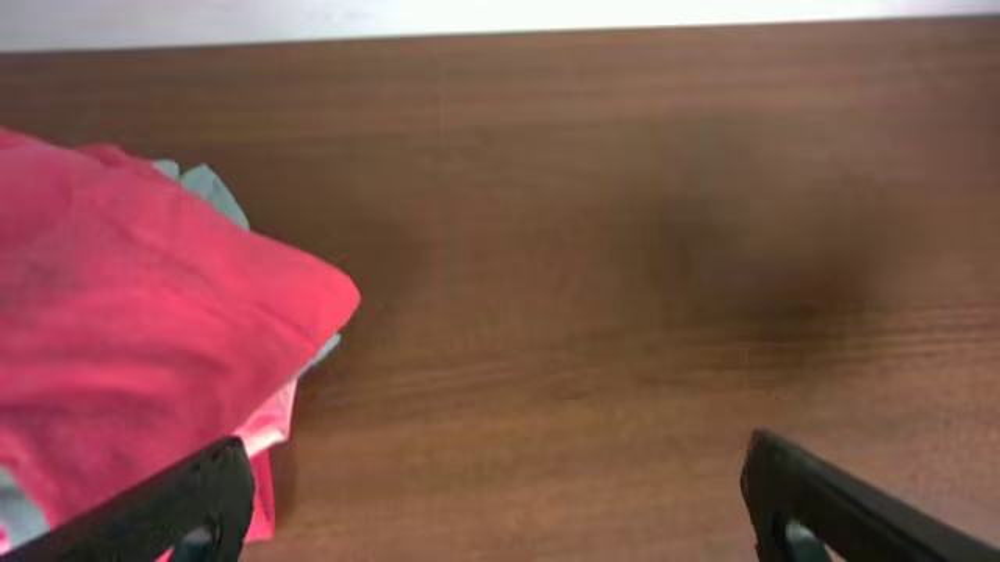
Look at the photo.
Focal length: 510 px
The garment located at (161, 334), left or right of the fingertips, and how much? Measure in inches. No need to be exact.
Left by 6 inches.
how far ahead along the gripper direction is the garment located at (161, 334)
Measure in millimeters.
Approx. 136 millimeters.
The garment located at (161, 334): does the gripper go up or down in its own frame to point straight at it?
Down.
